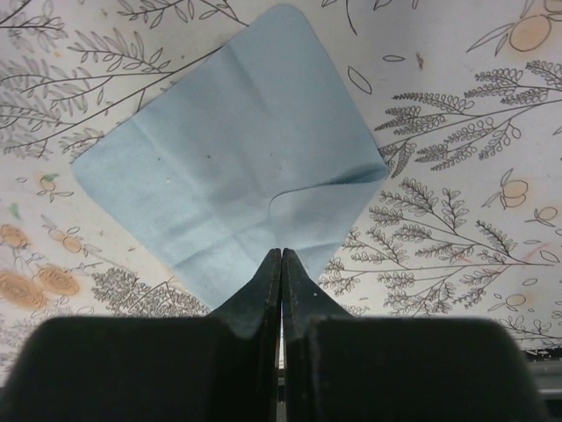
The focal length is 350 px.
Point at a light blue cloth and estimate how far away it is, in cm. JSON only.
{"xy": [255, 157], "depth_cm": 15.3}
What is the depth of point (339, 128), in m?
0.140
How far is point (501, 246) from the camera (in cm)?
16.0
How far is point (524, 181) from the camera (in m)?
0.141
